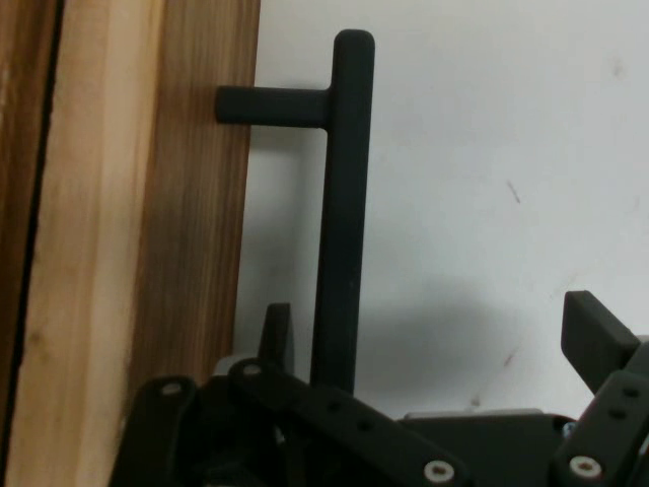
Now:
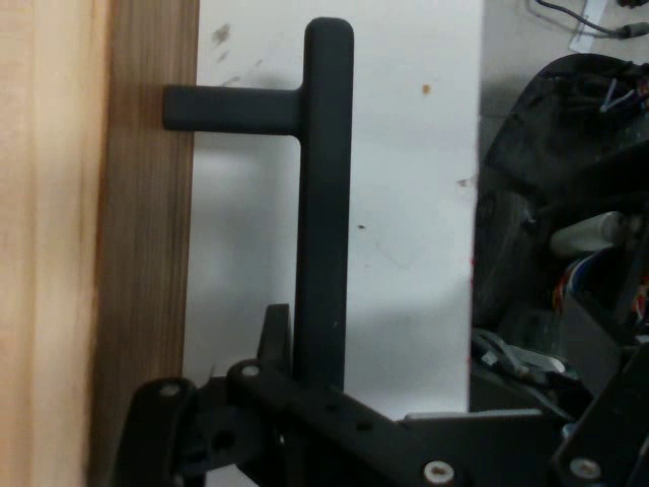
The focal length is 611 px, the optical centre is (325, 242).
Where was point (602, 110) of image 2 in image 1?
out of view
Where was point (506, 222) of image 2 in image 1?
out of view
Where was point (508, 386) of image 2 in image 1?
out of view
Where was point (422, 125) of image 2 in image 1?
out of view
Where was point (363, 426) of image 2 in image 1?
on the gripper
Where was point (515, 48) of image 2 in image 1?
out of view
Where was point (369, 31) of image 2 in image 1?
out of view
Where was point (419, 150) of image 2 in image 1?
out of view
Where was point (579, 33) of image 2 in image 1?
out of view
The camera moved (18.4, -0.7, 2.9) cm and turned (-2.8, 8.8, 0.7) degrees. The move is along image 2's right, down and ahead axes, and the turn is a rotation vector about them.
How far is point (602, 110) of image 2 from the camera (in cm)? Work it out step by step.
Match in image 1: out of view, so can't triangulate
Estimated depth: about 63.5 cm
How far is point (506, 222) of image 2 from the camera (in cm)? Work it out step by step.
Match in image 1: out of view, so can't triangulate
Estimated depth: about 63.0 cm
